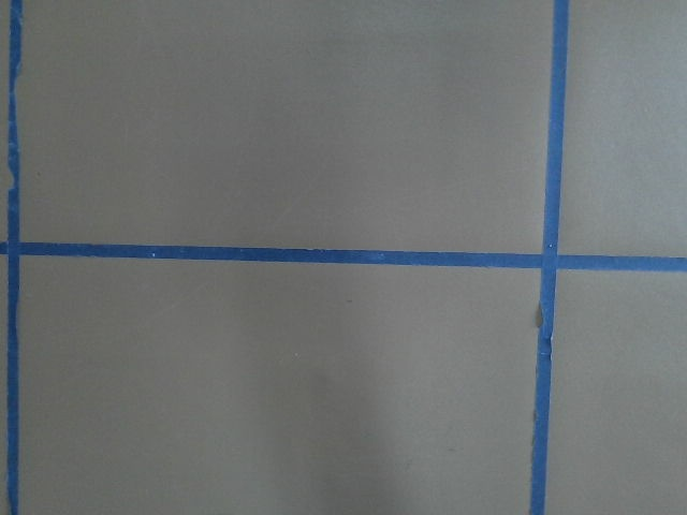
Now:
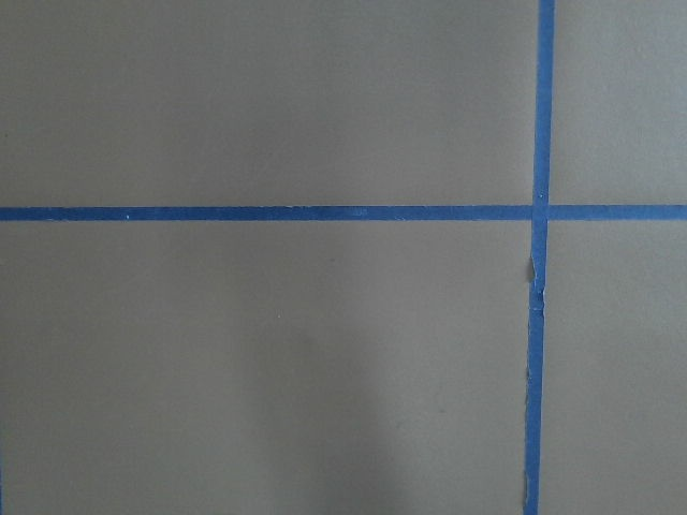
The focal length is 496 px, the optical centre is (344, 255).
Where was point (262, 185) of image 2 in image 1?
[284, 228]
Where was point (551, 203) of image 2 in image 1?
[560, 253]
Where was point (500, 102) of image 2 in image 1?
[513, 156]
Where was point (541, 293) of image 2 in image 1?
[549, 338]
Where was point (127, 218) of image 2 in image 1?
[153, 256]
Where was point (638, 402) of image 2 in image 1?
[640, 446]
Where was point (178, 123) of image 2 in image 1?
[205, 167]
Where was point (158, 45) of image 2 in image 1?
[188, 93]
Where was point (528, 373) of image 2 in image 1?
[535, 415]
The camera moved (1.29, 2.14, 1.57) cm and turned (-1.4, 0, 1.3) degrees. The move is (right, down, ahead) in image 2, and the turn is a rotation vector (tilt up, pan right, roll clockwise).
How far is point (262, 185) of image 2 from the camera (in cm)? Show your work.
Match in image 1: (284, 228)
Lens distortion: small
Without the rotation = (284, 228) rotated by (1.4, 0, -1.3) degrees = (283, 217)
Disparity in y = 217 - 185 = 32 px
Pixels from centre = 217 - 255 = -38 px
Depth = (focal length · move down - pixels from centre · move ahead) / disparity = (496 · 2.14 - (-38) · 1.57) / 32 = (1061.44 - (-59.66)) / 32 = 1121.1 / 32 = 35.0 cm
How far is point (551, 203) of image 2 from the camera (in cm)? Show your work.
Match in image 1: (560, 253)
Lens distortion: small
Without the rotation = (560, 253) rotated by (1.4, 0, -1.3) degrees = (560, 236)
Disparity in y = 236 - 203 = 33 px
Pixels from centre = 236 - 255 = -19 px
Depth = (focal length · move down - pixels from centre · move ahead) / disparity = (496 · 2.14 - (-19) · 1.57) / 33 = (1061.44 - (-29.83)) / 33 = 1091.27 / 33 = 33.1 cm
